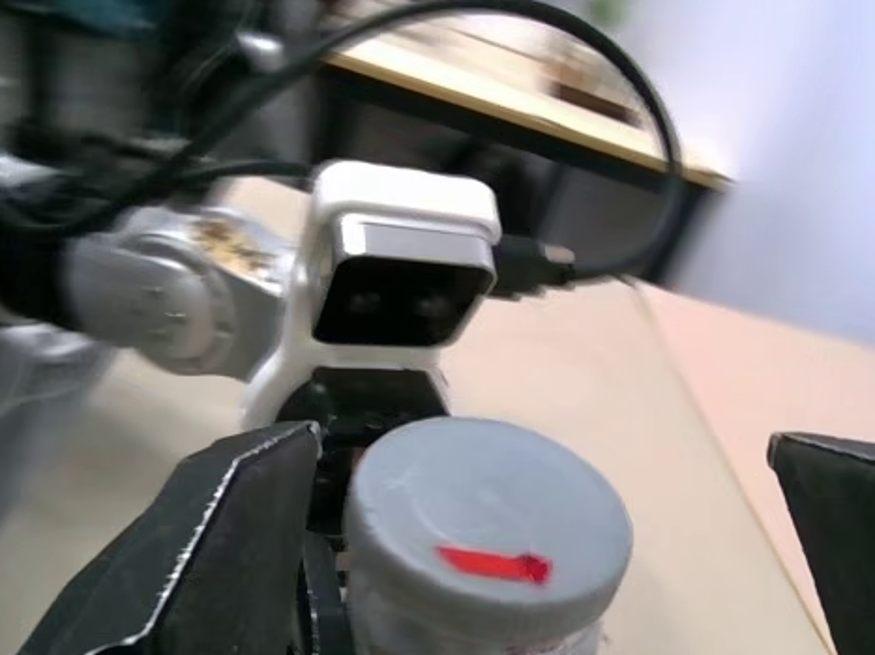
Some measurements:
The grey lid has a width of 2 inches.
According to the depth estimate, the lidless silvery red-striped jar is 5 inches from the camera.
